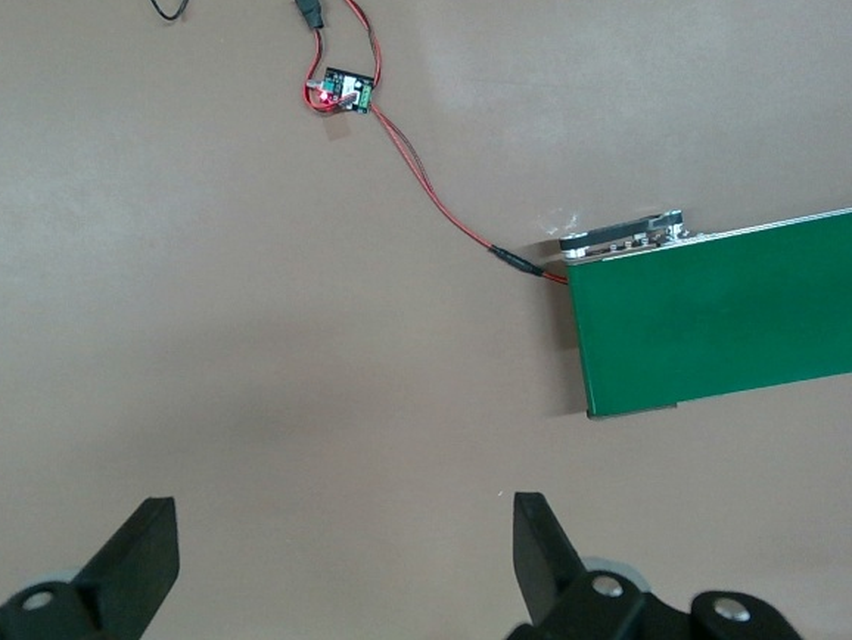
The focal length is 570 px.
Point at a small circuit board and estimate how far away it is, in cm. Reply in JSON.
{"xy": [345, 87], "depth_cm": 56.3}
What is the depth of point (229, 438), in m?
0.65
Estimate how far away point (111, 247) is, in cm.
61.6
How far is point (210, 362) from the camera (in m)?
0.63
